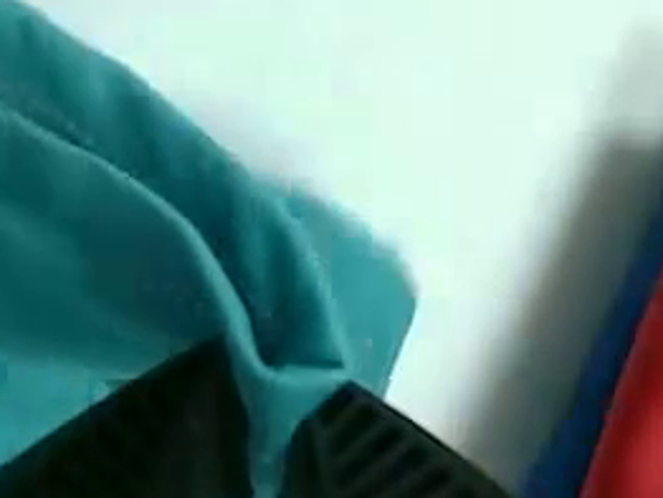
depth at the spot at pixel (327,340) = 13.7 centimeters
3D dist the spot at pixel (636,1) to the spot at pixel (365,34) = 6.6 centimeters
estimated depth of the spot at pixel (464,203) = 25.2 centimeters
